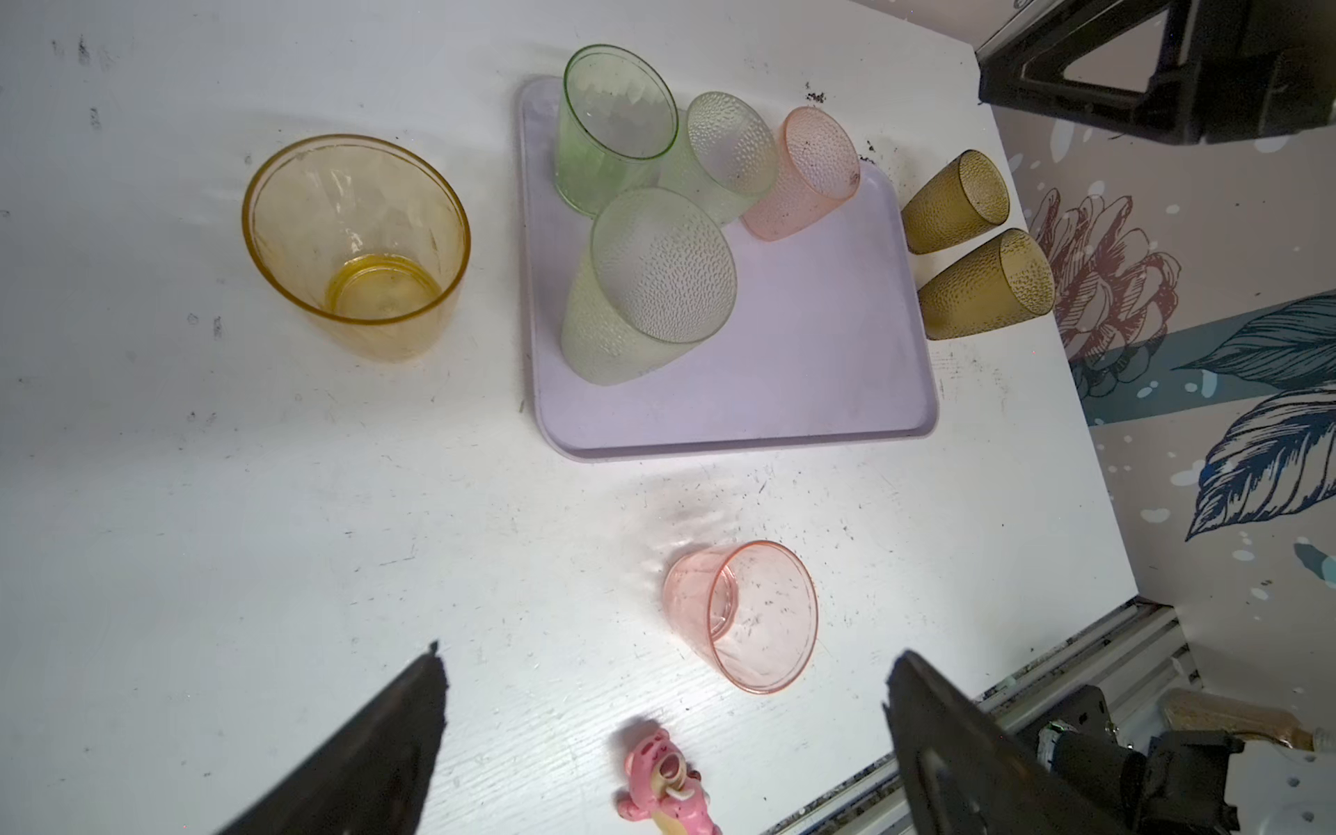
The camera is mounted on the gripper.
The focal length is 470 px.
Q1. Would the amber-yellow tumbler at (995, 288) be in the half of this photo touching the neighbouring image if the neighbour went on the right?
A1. Yes.

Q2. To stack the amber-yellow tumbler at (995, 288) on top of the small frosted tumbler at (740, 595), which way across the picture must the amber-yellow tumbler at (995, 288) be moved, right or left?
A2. Left.

